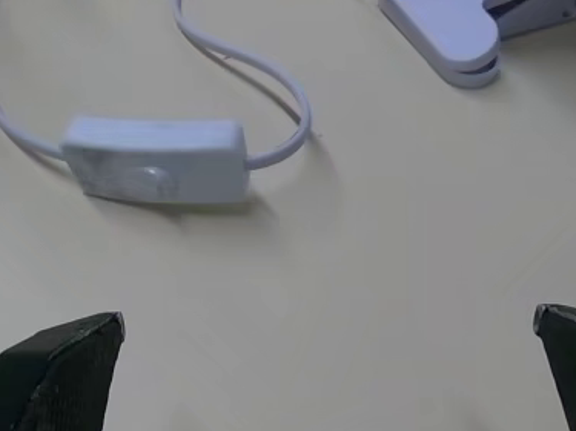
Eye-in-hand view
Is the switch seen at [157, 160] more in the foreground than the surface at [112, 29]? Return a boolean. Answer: true
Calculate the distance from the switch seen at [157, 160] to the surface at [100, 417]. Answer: They're about 10.4 centimeters apart.
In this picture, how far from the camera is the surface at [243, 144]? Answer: Roughly 18.2 centimeters.
